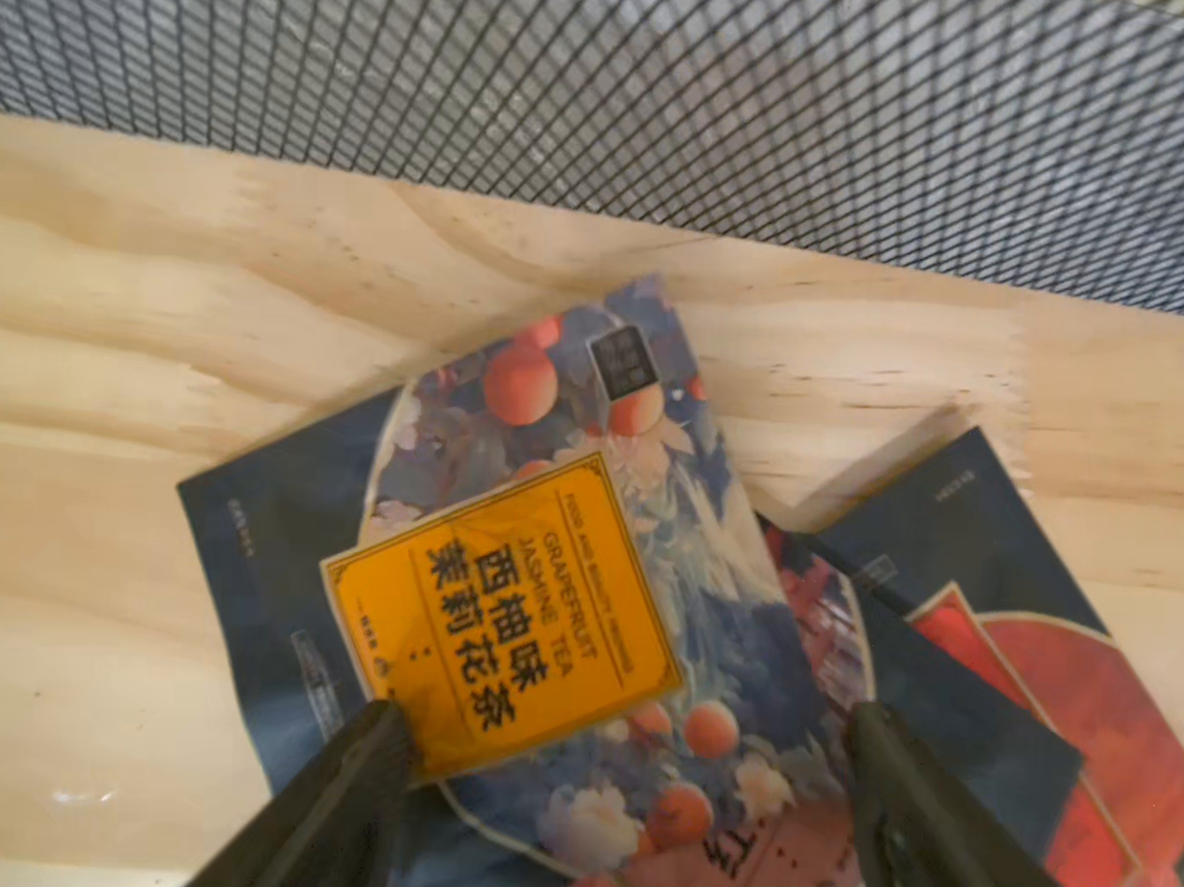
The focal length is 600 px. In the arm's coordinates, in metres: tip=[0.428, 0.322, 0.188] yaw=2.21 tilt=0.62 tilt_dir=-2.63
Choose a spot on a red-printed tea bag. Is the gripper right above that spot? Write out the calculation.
Red-printed tea bag: at (1035, 687)
Where the gripper would land: (619, 734)
Offset right in the image ≈ 0.074 m
Offset up in the image ≈ 0.005 m
Image right, in the arm's axes = (cos(yaw), sin(yaw)) = (cos(2.21), sin(2.21)) = (-0.597, 0.803)
Image up, in the arm's axes = (-sin(yaw), cos(yaw)) = (-0.803, -0.597)
Move = offset right × image right + offset up × image up = 0.074 × (-0.597, 0.803) + 0.005 × (-0.803, -0.597) = (-0.048, 0.056) m
New position = tip + move = (0.428, 0.322) + (-0.048, 0.056) = (0.380, 0.378) m
Distance to move = √((-0.048)² + 0.056²) = 0.074 m
Lined up (within 0.02 m)? 0.074 ≥ 0.02, so no
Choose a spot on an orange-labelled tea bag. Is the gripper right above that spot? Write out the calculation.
Orange-labelled tea bag: at (502, 596)
Where the gripper would land: (619, 734)
Offset right in the image ≈ -0.019 m
Offset up in the image ≈ 0.019 m
Image right, in the arm's axes = (cos(yaw), sin(yaw)) = (cos(2.21), sin(2.21)) = (-0.597, 0.803)
Image up, in the arm's axes = (-sin(yaw), cos(yaw)) = (-0.803, -0.597)
Move = offset right × image right + offset up × image up = -0.019 × (-0.597, 0.803) + 0.019 × (-0.803, -0.597) = (-0.004, -0.027) m
New position = tip + move = (0.428, 0.322) + (-0.004, -0.027) = (0.424, 0.295) m
Distance to move = √((-0.004)² + (-0.027)²) = 0.027 m
Lined up (within 0.02 m)? 0.027 ≥ 0.02, so no
